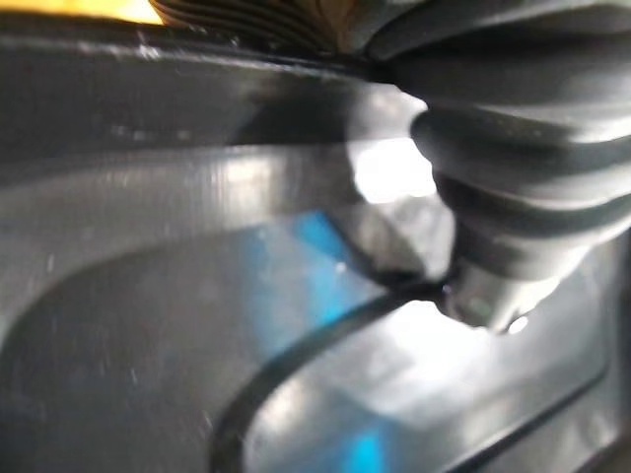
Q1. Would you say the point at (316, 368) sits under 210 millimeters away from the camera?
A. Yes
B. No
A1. A.

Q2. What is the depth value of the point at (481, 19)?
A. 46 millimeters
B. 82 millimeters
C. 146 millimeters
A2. A.

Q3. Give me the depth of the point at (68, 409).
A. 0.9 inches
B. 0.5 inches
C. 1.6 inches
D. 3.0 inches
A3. D.

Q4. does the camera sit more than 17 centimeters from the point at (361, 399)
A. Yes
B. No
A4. B.

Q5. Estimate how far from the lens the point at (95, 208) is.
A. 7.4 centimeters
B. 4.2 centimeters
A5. A.

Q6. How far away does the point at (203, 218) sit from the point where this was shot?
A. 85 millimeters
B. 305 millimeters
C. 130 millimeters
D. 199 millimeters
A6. A.

